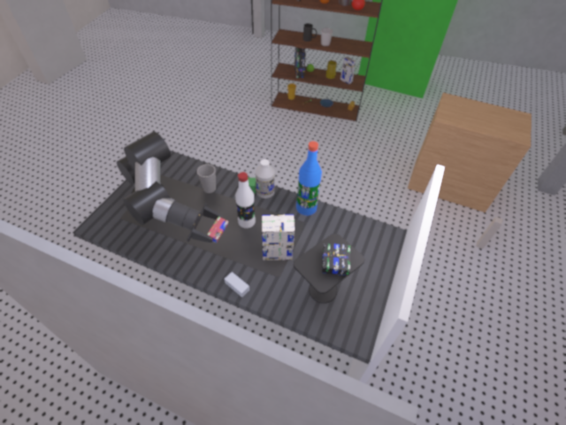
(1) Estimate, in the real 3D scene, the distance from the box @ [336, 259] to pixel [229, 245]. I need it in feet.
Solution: approximately 1.4 feet
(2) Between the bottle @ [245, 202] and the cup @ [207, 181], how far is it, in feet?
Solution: approximately 0.7 feet
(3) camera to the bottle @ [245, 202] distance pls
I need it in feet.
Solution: approximately 4.0 feet
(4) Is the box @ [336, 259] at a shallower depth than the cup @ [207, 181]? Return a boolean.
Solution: true
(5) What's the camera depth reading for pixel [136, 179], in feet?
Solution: approximately 3.5 feet
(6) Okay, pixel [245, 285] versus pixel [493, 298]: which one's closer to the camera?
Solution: pixel [245, 285]
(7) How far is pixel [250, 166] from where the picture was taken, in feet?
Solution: approximately 8.7 feet
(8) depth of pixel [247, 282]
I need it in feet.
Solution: approximately 3.9 feet
